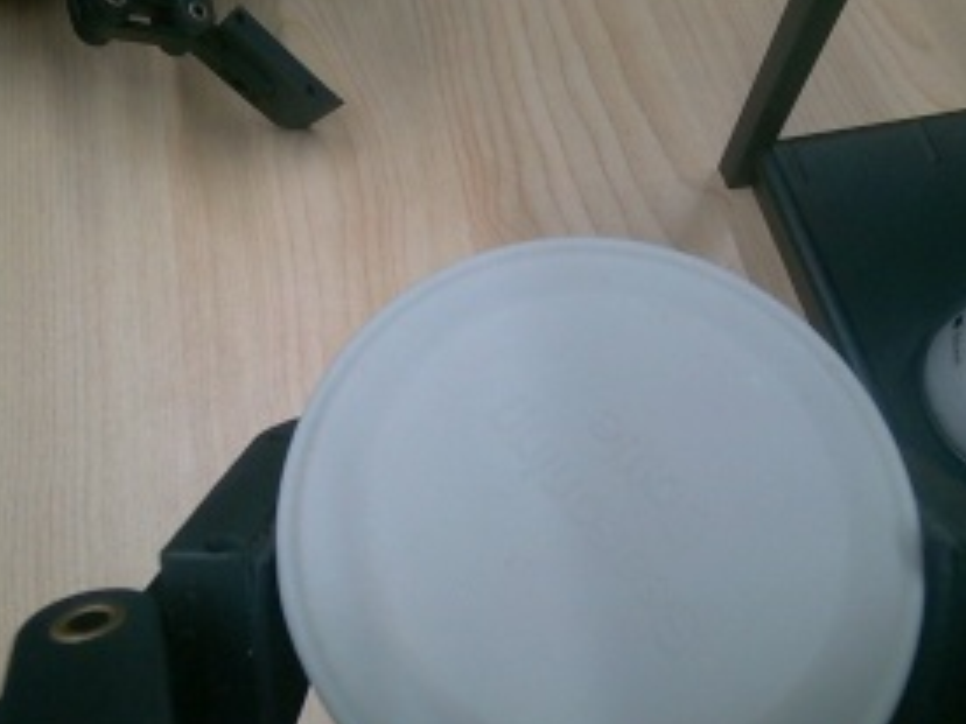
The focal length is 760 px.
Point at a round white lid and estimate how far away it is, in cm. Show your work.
Location: (600, 564)
Edge pixels: (281, 531), (918, 531)
Span in the image = 918 - 281 = 637 px
Real span ≈ 6.0 cm
Distance from the camera = focal length · real span / span in the image = 760 · 6.0 / 637 = 7.2 cm
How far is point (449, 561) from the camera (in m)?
0.070
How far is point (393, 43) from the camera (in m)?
0.263
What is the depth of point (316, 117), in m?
0.235
